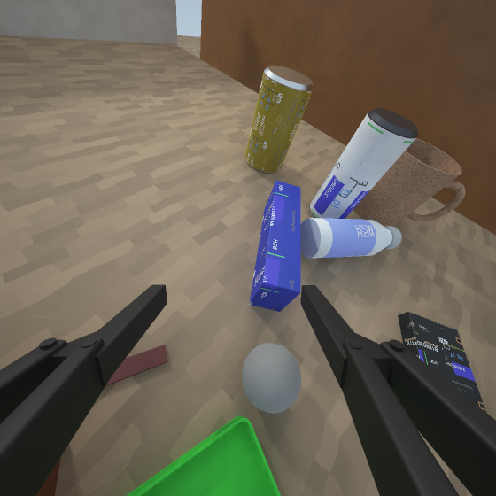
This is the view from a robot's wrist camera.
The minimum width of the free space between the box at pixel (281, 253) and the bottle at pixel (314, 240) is 1.3 centimetres.
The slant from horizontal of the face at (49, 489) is 90°.
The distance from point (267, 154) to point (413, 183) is 19.4 centimetres.
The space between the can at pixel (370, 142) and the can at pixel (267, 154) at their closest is 7.9 centimetres.
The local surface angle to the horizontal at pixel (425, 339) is 0°.
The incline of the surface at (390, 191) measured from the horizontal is 88°.
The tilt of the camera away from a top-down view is 38°.
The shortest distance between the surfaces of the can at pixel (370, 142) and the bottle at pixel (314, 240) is 1.3 centimetres.
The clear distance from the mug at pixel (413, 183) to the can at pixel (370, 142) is 3.2 centimetres.
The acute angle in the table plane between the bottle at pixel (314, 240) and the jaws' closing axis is 11°.
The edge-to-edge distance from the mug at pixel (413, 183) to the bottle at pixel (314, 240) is 3.3 centimetres.
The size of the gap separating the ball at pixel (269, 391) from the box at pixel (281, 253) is 3.5 centimetres.
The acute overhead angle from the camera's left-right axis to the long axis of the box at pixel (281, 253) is 81°.
